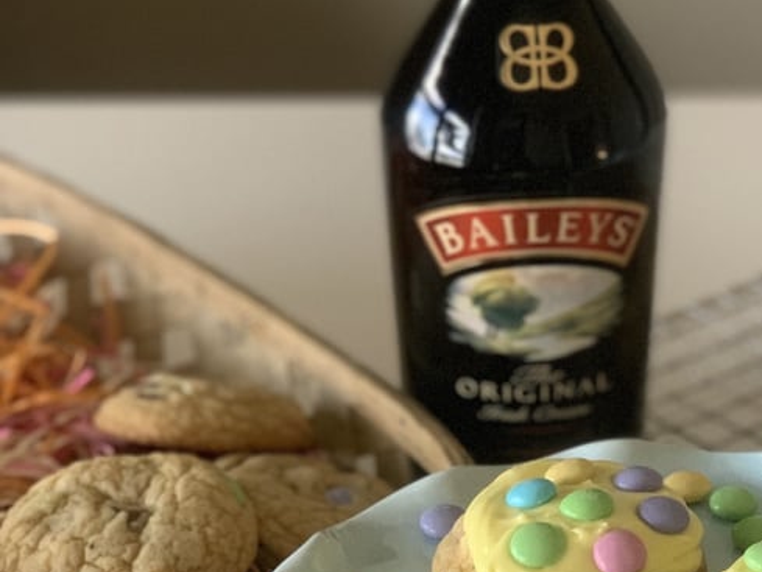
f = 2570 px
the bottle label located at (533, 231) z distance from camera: 0.783 m.
